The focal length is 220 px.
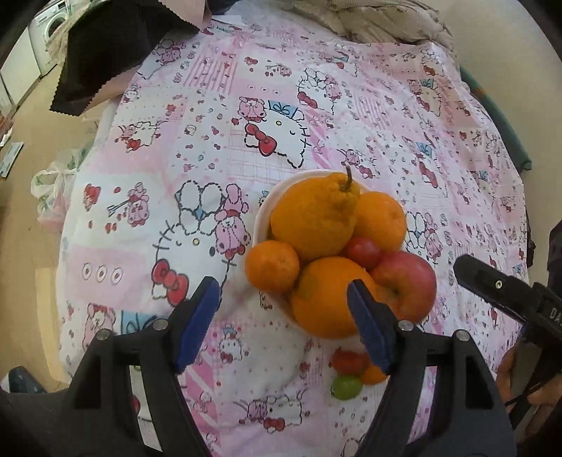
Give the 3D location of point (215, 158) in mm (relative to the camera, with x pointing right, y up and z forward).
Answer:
(-81, 81, 245)

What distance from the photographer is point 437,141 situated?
446 mm

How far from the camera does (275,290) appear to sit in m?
0.169

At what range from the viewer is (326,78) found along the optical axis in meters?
0.386

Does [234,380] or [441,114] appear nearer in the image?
[234,380]

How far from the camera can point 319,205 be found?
0.171m

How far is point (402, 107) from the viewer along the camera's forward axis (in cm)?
43.1

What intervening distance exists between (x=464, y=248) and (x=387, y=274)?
0.295 meters

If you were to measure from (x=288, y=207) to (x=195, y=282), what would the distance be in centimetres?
11.2

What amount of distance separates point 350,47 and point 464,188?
0.599 meters

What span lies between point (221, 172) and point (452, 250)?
40.1cm

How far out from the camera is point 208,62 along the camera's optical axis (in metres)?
0.297

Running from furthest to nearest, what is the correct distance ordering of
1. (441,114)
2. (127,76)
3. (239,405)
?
(441,114) → (127,76) → (239,405)

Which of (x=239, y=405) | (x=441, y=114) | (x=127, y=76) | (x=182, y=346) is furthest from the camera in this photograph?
(x=441, y=114)

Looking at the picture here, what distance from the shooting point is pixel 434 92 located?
47.6 cm

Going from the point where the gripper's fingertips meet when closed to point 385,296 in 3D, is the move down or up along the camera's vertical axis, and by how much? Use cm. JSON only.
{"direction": "down", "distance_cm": 3.1}

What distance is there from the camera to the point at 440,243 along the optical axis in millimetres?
309

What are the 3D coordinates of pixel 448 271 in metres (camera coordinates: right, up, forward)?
(0.293, -0.082, 0.295)

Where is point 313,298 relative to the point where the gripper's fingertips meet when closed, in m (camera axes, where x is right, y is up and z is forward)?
(0.023, -0.019, 0.023)

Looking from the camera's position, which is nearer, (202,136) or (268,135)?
(202,136)

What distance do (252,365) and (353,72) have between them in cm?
62.2

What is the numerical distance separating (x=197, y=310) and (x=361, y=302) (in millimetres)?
77

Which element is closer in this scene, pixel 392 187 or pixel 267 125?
pixel 267 125

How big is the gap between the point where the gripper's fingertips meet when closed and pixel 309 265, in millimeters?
53

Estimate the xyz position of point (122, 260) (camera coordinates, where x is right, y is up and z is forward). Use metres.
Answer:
(-0.161, -0.035, 0.171)

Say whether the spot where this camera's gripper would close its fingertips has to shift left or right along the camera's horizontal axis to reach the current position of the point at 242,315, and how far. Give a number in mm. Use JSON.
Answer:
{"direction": "left", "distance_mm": 38}

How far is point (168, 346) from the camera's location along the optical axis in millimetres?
63
